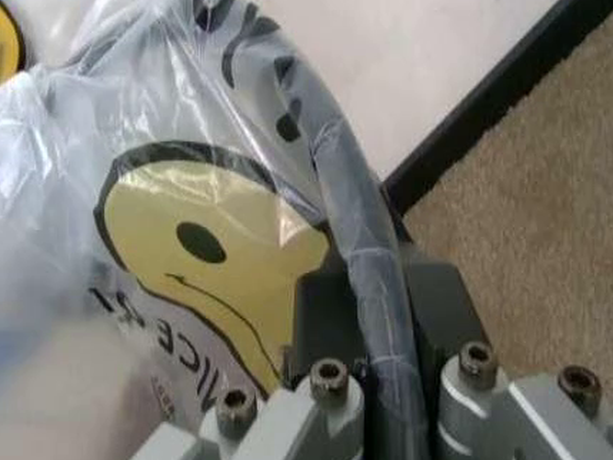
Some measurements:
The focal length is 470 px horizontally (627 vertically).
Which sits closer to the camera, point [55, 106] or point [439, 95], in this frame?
point [55, 106]
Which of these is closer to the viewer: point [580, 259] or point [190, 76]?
point [190, 76]
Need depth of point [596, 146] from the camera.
440 millimetres
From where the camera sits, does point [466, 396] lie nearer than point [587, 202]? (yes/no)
yes
